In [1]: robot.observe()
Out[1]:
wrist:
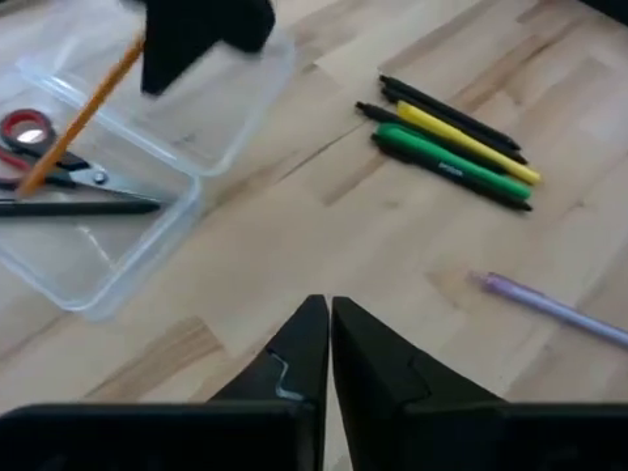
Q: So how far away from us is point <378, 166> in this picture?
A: 14.3 in
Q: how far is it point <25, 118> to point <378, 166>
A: 12.0 in
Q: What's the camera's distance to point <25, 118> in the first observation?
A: 13.6 in
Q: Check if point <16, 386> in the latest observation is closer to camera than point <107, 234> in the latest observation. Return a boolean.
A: true
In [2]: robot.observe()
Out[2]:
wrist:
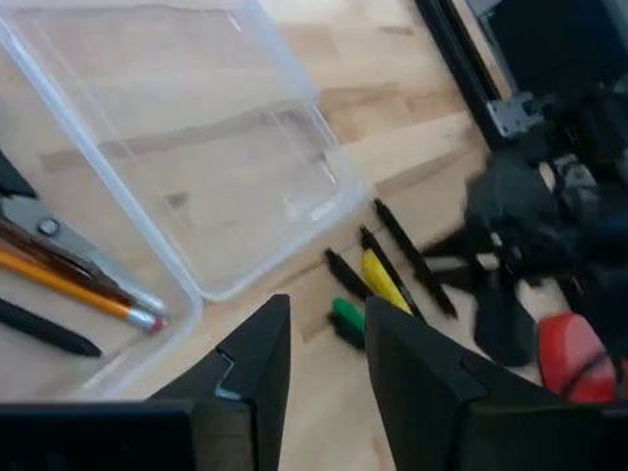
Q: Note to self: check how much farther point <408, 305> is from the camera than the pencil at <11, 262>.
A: 7.1 in
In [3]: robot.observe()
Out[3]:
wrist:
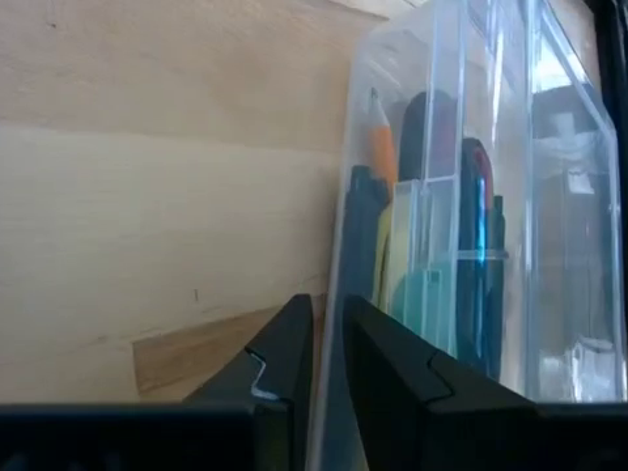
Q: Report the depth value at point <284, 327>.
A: 3.3 in
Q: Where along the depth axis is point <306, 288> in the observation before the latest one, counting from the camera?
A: 12.6 in
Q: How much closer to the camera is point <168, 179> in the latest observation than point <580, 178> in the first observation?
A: 11.5 in
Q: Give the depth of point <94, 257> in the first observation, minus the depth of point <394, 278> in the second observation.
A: -3.4 in
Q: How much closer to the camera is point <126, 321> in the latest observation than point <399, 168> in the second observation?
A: 14.7 in
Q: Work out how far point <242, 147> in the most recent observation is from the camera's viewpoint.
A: 4.0 in
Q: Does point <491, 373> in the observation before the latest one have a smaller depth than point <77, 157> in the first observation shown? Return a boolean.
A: true
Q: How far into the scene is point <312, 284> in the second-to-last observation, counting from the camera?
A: 12.7 in
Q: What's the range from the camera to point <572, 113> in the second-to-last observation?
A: 20.5 in
